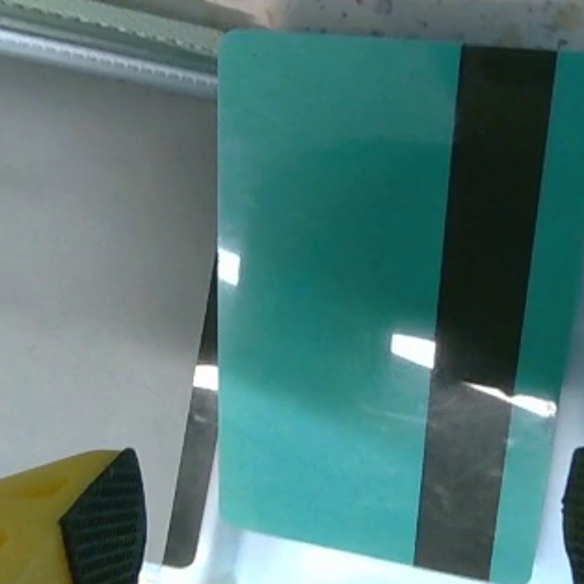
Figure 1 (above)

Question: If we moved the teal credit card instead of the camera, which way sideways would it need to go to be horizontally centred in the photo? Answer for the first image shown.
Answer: Left.

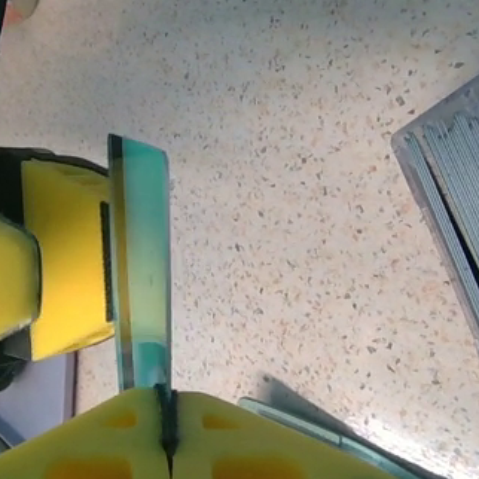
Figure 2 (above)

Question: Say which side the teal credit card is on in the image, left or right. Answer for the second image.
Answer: Left.

